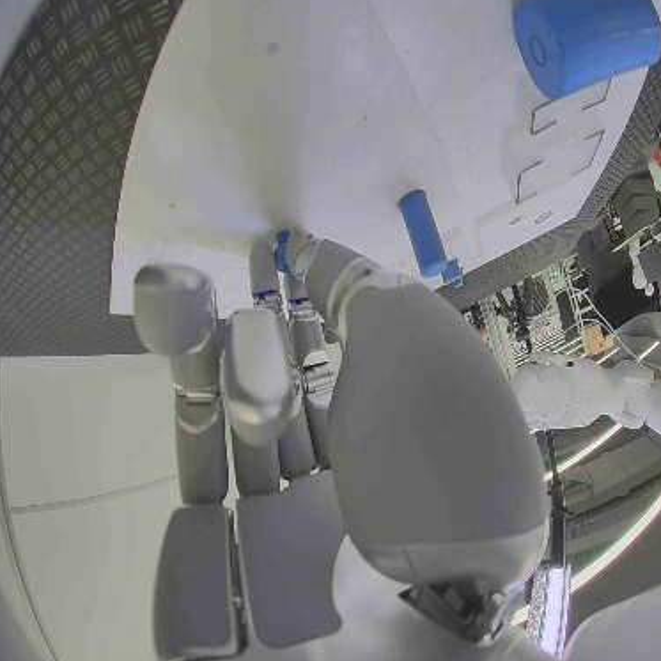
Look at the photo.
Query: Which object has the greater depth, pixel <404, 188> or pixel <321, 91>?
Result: pixel <404, 188>
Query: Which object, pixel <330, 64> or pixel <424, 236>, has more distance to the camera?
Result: pixel <424, 236>
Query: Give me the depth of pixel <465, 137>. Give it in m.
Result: 0.10 m
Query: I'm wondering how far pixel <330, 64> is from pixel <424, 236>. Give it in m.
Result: 0.08 m
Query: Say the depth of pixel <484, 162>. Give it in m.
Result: 0.11 m
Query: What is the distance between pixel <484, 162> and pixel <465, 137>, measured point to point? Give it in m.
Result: 0.03 m
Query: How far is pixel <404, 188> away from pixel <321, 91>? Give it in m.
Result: 0.08 m
